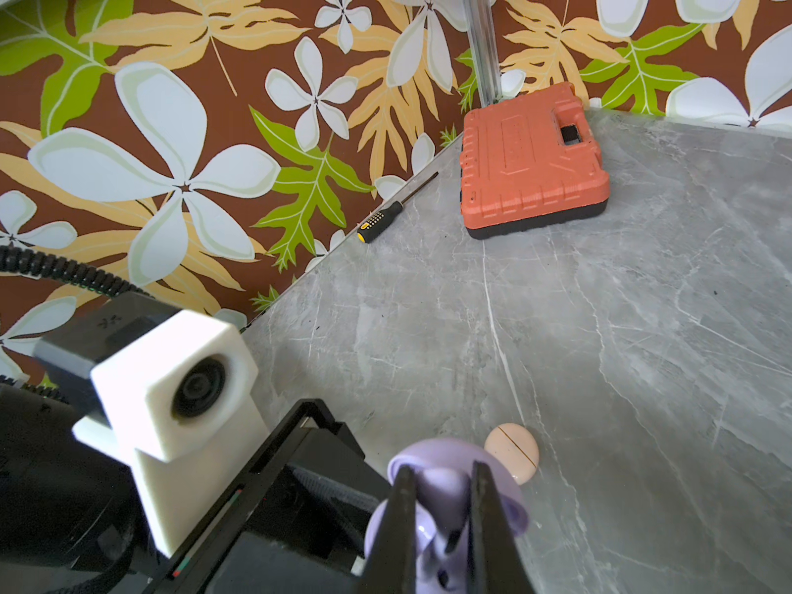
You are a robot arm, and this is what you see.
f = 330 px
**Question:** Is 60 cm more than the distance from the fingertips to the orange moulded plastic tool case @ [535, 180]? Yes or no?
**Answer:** Yes

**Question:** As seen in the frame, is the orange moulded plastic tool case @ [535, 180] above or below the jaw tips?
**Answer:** Above

